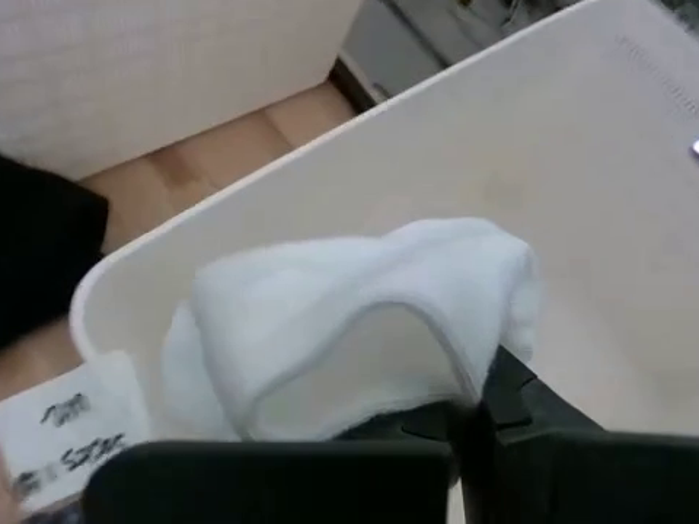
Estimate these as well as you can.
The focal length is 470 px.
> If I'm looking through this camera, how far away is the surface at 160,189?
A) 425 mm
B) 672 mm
A)
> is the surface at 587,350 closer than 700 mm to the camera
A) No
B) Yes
B)
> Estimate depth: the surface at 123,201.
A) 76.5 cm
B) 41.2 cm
B)
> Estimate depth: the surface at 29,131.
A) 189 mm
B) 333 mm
B)
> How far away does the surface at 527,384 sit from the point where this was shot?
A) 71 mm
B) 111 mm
A)
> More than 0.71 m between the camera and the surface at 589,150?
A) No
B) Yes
A)
